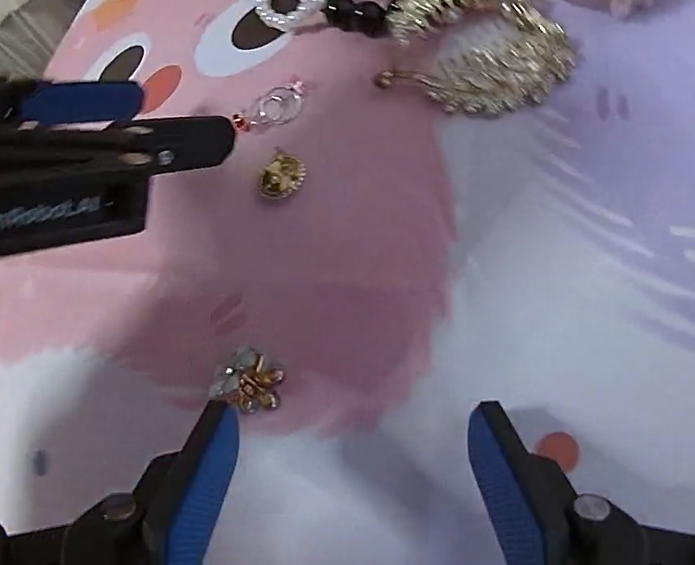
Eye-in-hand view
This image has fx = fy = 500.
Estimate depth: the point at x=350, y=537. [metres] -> 0.129 m
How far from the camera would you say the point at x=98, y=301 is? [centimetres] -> 20.0 cm
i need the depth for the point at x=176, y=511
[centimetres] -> 7.6 cm
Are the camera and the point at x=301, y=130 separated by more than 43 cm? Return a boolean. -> false
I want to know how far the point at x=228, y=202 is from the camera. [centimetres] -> 18.8 cm
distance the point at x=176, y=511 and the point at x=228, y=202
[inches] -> 5.3 in
